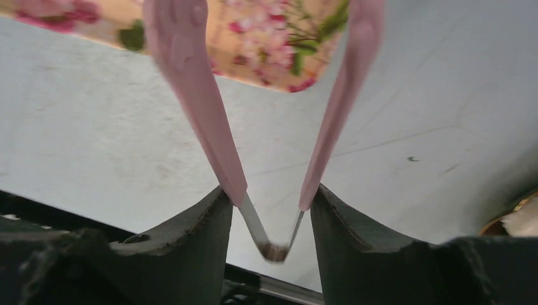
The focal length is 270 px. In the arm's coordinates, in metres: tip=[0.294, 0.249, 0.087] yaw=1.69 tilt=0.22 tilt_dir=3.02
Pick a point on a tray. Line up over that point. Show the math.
Tray: pixel (273, 37)
Where the gripper would land: (265, 111)
Gap right in the image ≈ 0.007 m
Gap up in the image ≈ 0.056 m
Image right, in the arm's axes = (cos(yaw), sin(yaw)) = (cos(1.69), sin(1.69)) = (-0.119, 0.993)
Image up, in the arm's axes = (-sin(yaw), cos(yaw)) = (-0.993, -0.119)
Move = gap right · image right + gap up · image up = 0.007 · (-0.119, 0.993) + 0.056 · (-0.993, -0.119) = (-0.056, 0.000) m
Goal = tip + move = (0.294, 0.249) + (-0.056, 0.000) = (0.238, 0.249) m
Distance to move = √((-0.056)² + 0.000²) = 0.056 m
Lined up before moving (within 0.02 m)? 0.056 ≥ 0.02, so no
